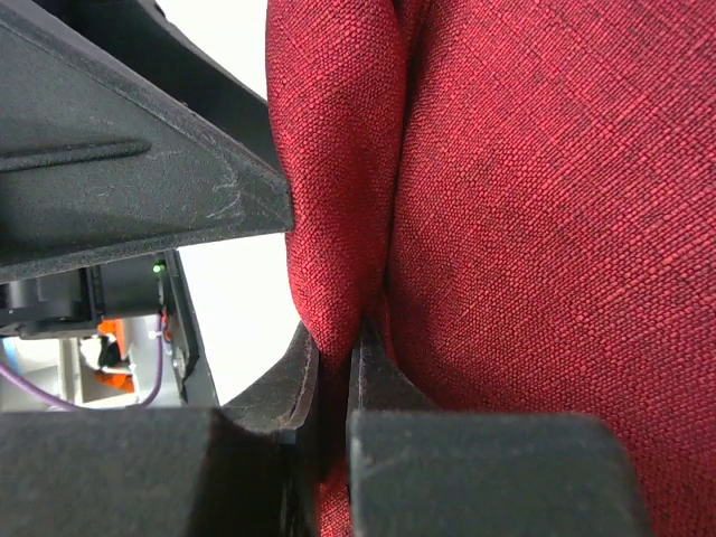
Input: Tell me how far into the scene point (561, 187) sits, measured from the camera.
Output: 9.0 cm.
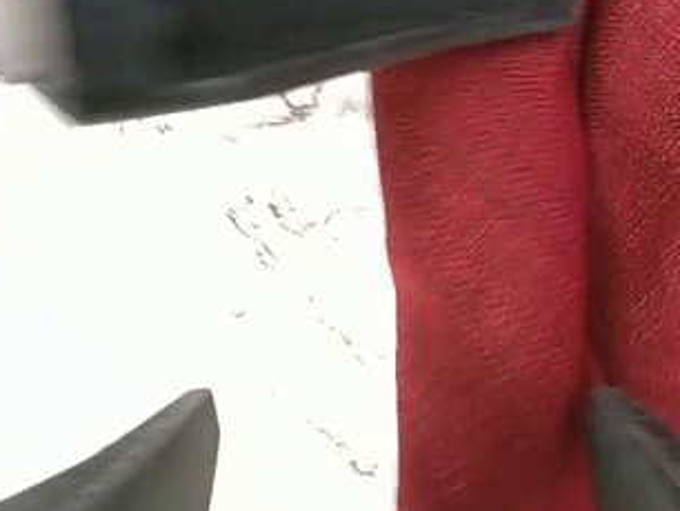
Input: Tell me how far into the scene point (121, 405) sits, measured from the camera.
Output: 22.8 cm.
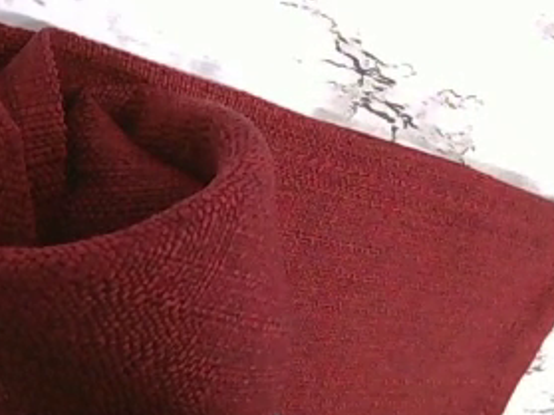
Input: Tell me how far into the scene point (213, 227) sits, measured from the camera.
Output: 10.1 cm.
